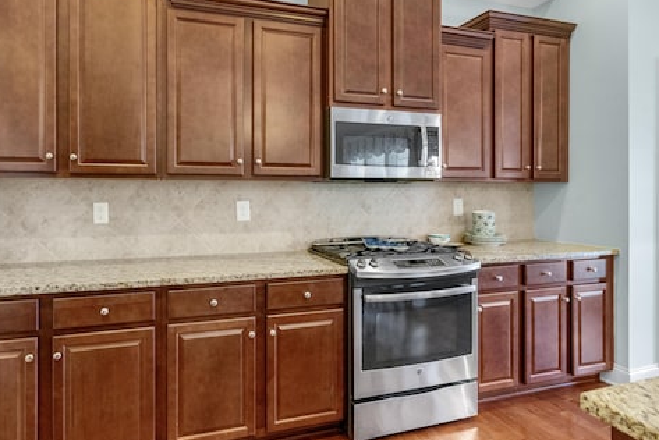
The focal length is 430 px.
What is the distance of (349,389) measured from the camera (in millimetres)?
2361

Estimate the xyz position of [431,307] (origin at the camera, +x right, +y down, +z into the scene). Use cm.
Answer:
(56, 48, 249)

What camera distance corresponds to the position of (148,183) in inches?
97.7

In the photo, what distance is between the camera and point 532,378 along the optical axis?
9.57 feet

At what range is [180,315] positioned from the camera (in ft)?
6.60

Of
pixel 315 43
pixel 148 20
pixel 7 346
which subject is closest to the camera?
pixel 7 346

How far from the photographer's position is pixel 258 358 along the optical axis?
2177mm

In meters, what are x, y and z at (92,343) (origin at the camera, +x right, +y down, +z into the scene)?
(-1.06, 0.55, 1.87)

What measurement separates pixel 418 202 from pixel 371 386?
1443mm

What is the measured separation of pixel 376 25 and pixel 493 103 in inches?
44.2

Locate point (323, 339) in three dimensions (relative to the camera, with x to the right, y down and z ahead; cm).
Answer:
(-4, 62, 230)

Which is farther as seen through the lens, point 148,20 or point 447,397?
point 447,397

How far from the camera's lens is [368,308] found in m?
2.32

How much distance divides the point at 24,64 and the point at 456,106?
261 centimetres

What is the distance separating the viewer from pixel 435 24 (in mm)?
2697

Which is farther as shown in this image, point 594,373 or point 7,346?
point 594,373

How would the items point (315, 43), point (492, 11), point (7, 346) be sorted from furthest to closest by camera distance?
point (492, 11)
point (315, 43)
point (7, 346)

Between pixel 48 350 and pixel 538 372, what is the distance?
2824 millimetres

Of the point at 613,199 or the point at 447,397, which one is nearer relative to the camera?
the point at 447,397

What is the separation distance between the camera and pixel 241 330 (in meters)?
2.13

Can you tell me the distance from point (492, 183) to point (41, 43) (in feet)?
10.3

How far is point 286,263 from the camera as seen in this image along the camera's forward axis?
7.82 ft

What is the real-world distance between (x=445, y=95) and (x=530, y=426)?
2083mm
